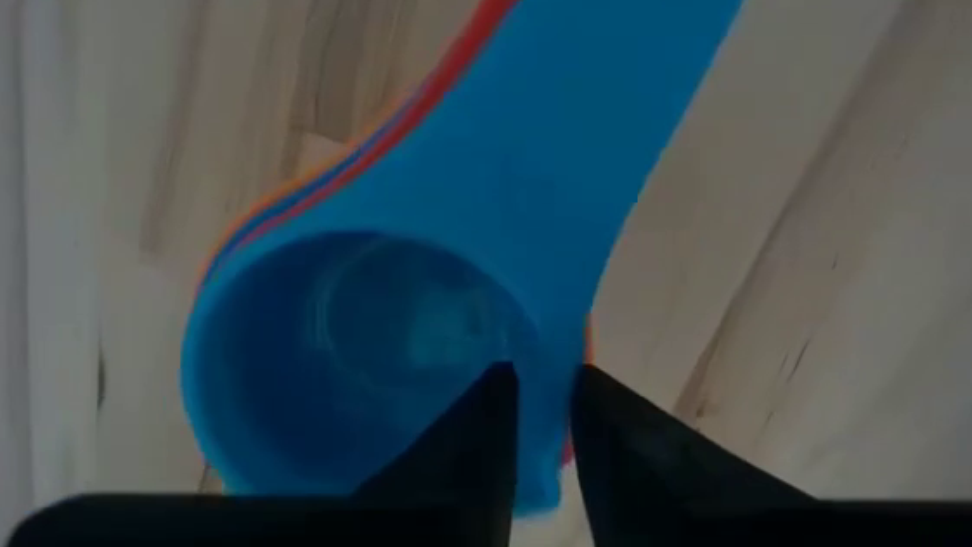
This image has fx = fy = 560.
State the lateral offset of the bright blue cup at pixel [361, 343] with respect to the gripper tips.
Left 4.7 centimeters
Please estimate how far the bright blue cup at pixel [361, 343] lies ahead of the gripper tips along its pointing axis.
3.6 centimeters
